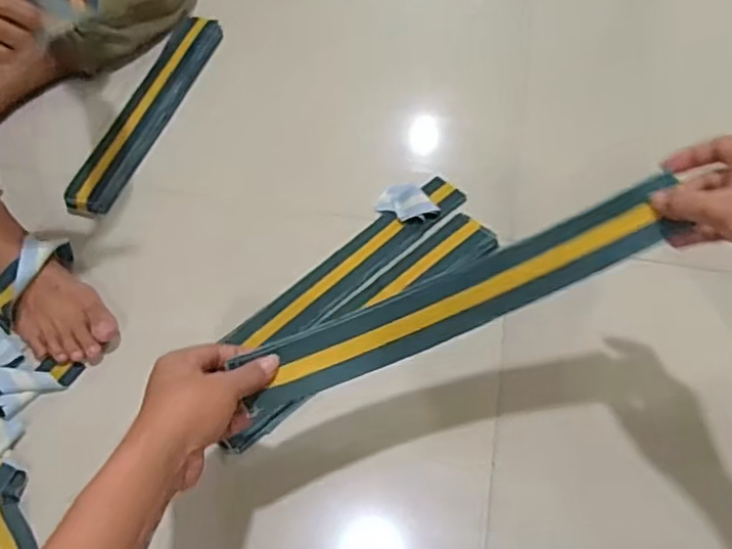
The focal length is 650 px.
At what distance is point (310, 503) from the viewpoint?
62.8cm

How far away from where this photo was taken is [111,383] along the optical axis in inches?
27.51

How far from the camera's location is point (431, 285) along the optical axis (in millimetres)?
594

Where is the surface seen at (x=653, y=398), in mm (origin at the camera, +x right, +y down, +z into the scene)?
(300, 129, 701)

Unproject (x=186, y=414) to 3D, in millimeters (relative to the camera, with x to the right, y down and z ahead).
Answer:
(-121, 94, 433)

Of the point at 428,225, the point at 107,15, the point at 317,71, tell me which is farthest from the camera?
the point at 317,71

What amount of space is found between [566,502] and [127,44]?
884 mm

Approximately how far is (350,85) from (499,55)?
0.854 ft

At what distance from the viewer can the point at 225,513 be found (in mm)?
608

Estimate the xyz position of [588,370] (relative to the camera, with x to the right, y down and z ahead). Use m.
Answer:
(0.239, 0.104, 0.718)

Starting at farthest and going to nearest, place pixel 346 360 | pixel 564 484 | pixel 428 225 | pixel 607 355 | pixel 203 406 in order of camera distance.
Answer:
pixel 428 225
pixel 607 355
pixel 564 484
pixel 346 360
pixel 203 406

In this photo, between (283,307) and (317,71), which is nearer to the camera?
(283,307)

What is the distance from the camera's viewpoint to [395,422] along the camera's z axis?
2.194ft

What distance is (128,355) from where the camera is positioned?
72.1 centimetres

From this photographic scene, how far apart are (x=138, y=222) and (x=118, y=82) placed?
0.29 meters

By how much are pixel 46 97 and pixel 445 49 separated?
66.4cm

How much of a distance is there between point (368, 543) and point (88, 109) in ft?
2.41

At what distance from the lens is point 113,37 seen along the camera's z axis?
0.98 meters

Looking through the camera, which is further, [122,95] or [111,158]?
[122,95]

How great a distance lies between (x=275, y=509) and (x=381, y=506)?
0.336 ft

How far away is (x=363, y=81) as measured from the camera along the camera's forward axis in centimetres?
110.4

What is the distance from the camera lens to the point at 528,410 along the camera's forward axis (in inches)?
27.58

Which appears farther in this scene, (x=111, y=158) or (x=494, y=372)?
(x=111, y=158)
